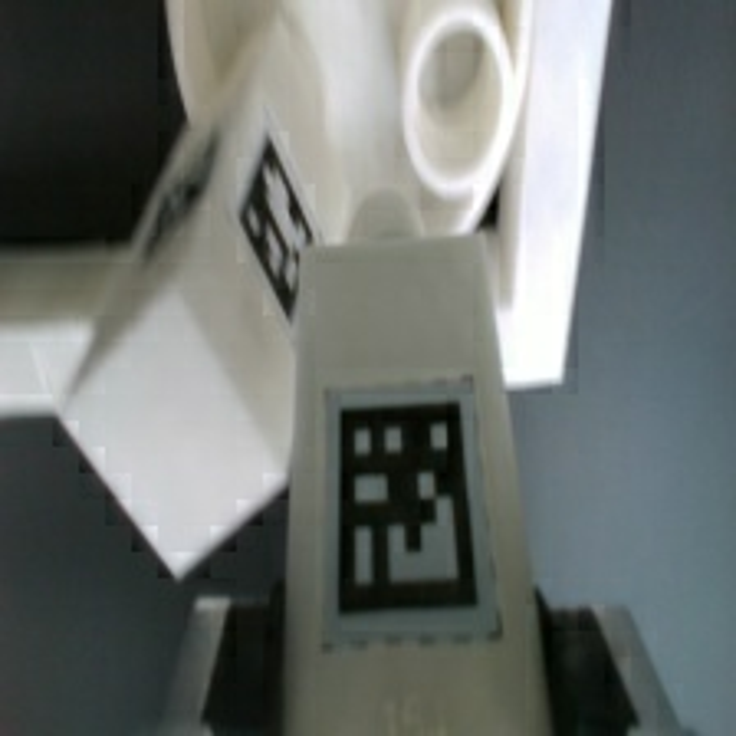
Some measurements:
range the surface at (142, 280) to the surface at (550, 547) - 0.21 m
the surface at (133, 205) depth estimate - 0.20 m
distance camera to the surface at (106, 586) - 0.27 m
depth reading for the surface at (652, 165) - 0.19 m
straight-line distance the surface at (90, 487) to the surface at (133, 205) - 0.10 m
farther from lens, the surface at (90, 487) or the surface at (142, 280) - the surface at (90, 487)
